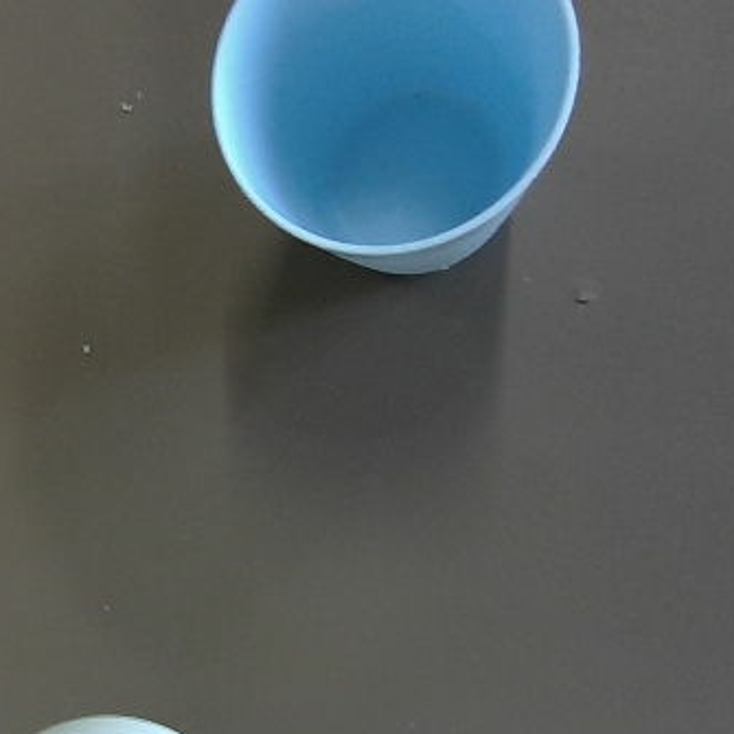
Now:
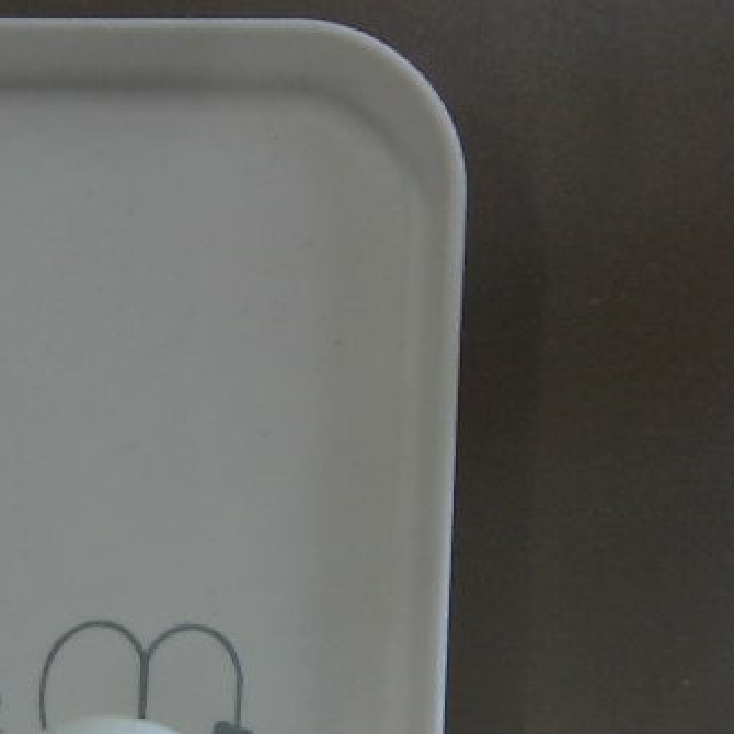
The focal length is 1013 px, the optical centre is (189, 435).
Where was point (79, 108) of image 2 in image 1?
out of view
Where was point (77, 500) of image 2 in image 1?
out of view
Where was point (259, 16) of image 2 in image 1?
out of view
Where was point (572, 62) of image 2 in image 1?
out of view
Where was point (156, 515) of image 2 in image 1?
out of view
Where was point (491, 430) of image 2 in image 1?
out of view
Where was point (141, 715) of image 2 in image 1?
out of view
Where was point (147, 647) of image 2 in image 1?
out of view
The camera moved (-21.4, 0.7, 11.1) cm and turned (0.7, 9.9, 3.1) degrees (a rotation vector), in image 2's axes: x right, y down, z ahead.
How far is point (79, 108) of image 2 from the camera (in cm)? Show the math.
Match in image 1: out of view, so can't triangulate
Depth by eye ≈ 21.6 cm
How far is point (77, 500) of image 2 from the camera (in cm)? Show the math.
Match in image 1: out of view, so can't triangulate
Depth by eye ≈ 21.3 cm
